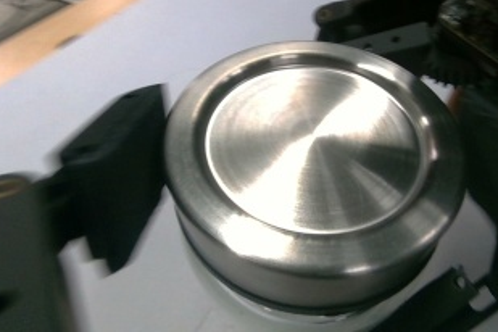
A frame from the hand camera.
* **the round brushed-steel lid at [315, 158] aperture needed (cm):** 6
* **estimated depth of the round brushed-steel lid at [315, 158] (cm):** 8
